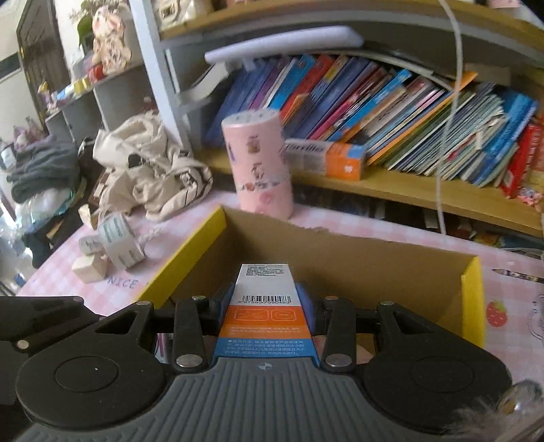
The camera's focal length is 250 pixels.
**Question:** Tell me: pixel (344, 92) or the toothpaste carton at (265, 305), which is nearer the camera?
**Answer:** The toothpaste carton at (265, 305).

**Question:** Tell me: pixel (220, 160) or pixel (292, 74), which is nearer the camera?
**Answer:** Pixel (292, 74).

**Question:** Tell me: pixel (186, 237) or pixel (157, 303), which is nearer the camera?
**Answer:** Pixel (157, 303).

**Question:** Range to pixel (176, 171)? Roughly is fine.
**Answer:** 462 millimeters.

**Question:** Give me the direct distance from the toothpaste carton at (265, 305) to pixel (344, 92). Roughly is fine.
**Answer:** 374 millimeters.

